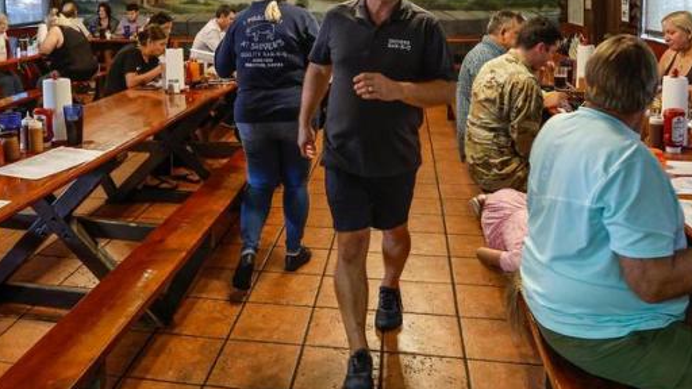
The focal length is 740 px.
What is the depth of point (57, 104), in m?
3.455
